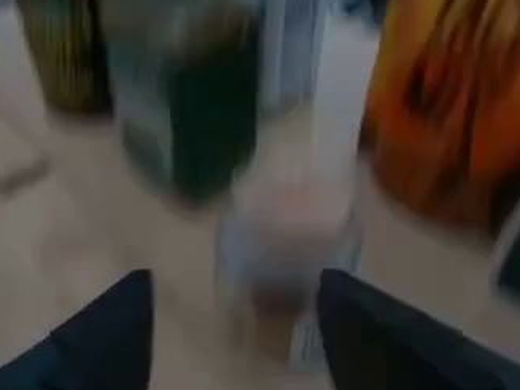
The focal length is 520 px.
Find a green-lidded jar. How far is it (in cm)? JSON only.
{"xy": [180, 27], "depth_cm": 15.3}
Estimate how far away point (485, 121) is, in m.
0.162
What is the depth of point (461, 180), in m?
0.178
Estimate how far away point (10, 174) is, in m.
0.455
